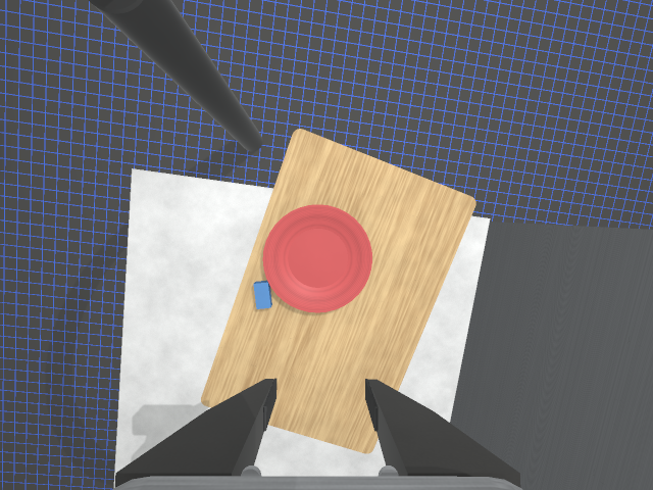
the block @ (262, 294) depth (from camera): 416 mm
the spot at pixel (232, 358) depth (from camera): 439 mm
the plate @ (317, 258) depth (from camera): 424 mm
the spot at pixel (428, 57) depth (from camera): 1163 mm
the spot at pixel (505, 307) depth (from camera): 615 mm
